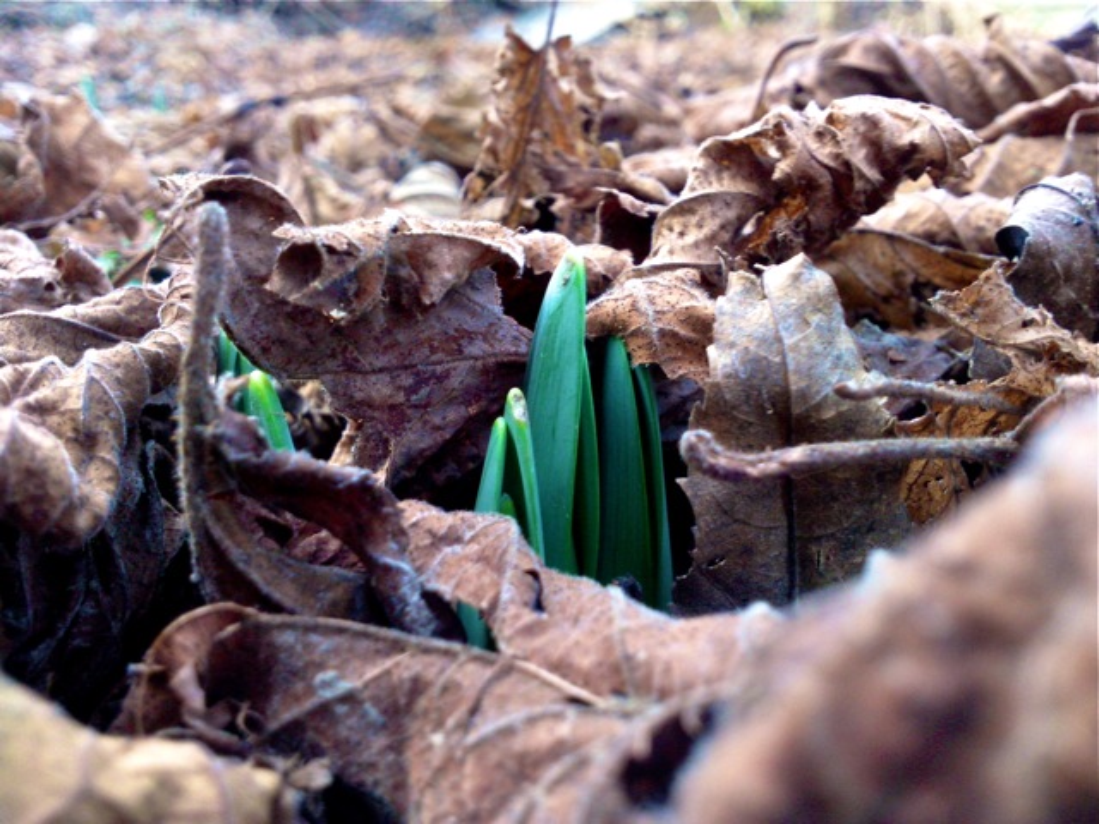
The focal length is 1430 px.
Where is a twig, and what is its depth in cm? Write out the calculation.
Location: (831, 454)
Edges: (684, 457), (1017, 447)
Size in pixels = sqrt((1017 - 684)^2 + (457 - 447)^2) = 333 px
Actual size: about 5.1 cm
Distance = focal length * actual size / size in pixels = 1430 * 5.1 / 333 = 21.9 cm
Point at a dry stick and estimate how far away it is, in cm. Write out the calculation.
Location: (200, 357)
Edges: (196, 570), (213, 203)
Size in pixels = sqrt((213 - 196)^2 + (570 - 203)^2) = 367 px
Actual size: about 5.4 cm
Distance = focal length * actual size / size in pixels = 1430 * 5.4 / 367 = 21.0 cm
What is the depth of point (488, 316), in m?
0.275
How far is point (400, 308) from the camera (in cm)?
26.7
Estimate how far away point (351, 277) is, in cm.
25.5
